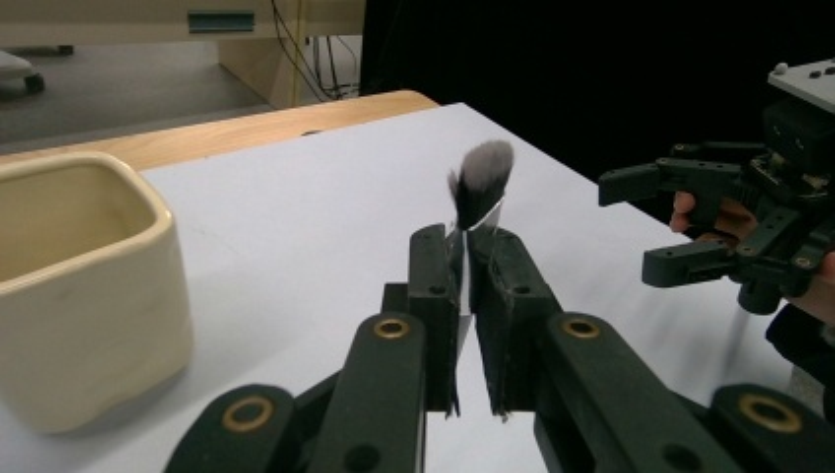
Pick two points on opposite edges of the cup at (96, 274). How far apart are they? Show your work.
Actual size ≈ 13.3 cm
Endpoints: (96, 152), (96, 418)
Apparent size = 418 - 152 = 266 px
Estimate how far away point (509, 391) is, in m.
0.083
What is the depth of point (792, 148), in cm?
24.5
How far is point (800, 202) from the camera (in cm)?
23.2
